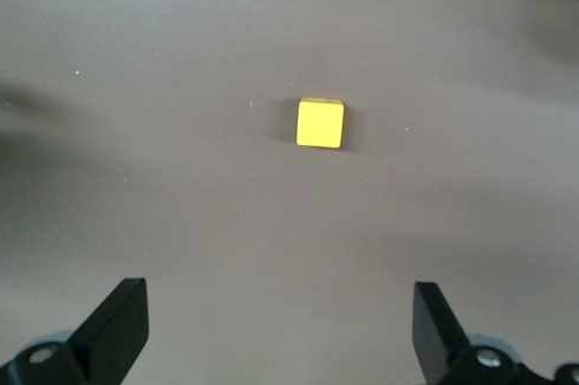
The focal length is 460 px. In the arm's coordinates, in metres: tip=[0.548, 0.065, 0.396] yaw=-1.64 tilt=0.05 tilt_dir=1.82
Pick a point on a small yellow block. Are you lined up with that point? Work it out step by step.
Small yellow block: at (320, 123)
Spot straight below the gripper: (318, 139)
Offset right in the picture ≈ 0.003 m
Offset up in the picture ≈ 0.018 m
Picture right, in the arm's axes = (cos(yaw), sin(yaw)) = (cos(-1.64), sin(-1.64)) = (-0.069, -0.998)
Picture up, in the arm's axes = (-sin(yaw), cos(yaw)) = (0.998, -0.069)
Move = offset right × picture right + offset up × picture up = 0.003 × (-0.069, -0.998) + 0.018 × (0.998, -0.069) = (0.018, -0.004) m
Target = tip + move = (0.548, 0.065) + (0.018, -0.004) = (0.566, 0.061) m
Distance to move = √(0.018² + (-0.004)²) = 0.018 m
Lined up (within 0.02 m)? 0.018 < 0.02, so yes
